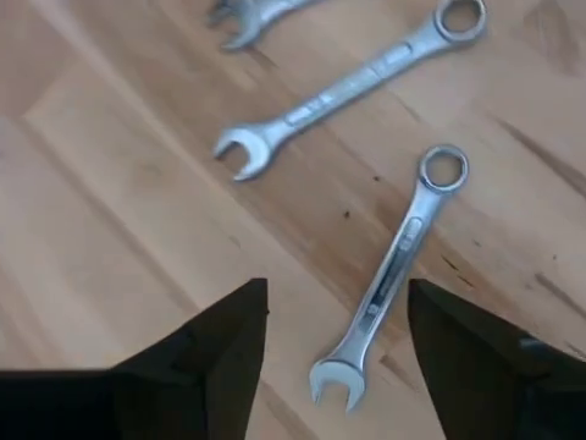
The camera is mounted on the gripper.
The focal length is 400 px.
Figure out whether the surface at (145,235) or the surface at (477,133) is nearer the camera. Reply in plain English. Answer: The surface at (477,133) is nearer.
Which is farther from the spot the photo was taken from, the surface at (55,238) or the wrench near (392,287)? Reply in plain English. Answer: The surface at (55,238) lies farther out.
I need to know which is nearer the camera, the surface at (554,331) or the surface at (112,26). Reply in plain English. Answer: The surface at (554,331) is nearer.
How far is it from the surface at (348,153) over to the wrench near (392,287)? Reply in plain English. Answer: roughly 6.1 cm
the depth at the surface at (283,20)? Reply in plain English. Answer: It's about 17.9 cm away.
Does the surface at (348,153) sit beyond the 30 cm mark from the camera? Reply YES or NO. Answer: NO
